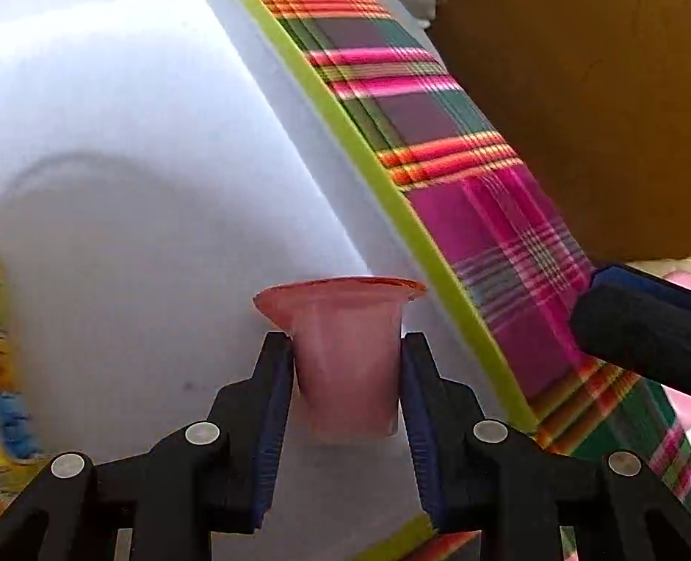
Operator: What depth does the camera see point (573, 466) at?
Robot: approx. 7.5 cm
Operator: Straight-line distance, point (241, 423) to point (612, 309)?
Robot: approx. 8.9 cm
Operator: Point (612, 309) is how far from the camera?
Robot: approx. 9.7 cm
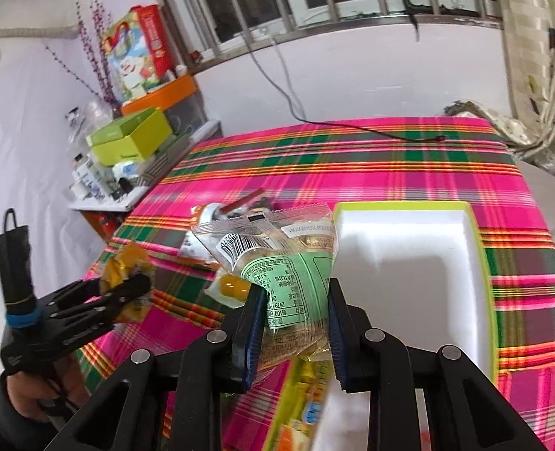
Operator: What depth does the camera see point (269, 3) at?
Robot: approx. 56.5 cm
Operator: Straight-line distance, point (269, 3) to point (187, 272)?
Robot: approx. 78.2 cm
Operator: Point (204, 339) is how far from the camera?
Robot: approx. 7.7 cm
